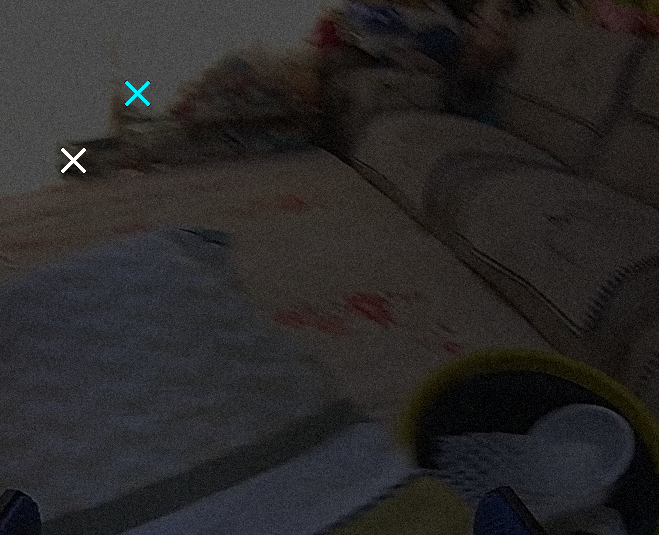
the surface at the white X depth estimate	2.32 m
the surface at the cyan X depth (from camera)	2.52 m
